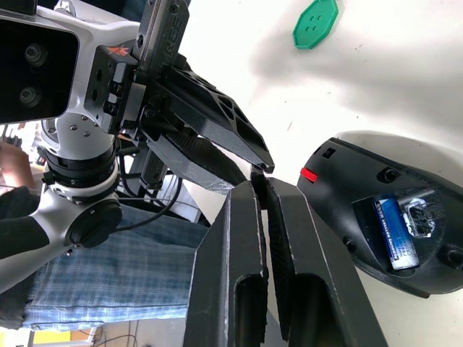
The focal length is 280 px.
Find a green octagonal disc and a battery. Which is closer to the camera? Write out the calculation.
Green octagonal disc: at (316, 24), depth ≈ 24.3 cm
Battery: at (396, 233), depth ≈ 13.8 cm
Depths: 13.8 < 24.3
Closer: battery
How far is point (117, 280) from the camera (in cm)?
64.0
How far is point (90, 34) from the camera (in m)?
0.140
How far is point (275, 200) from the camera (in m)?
0.079
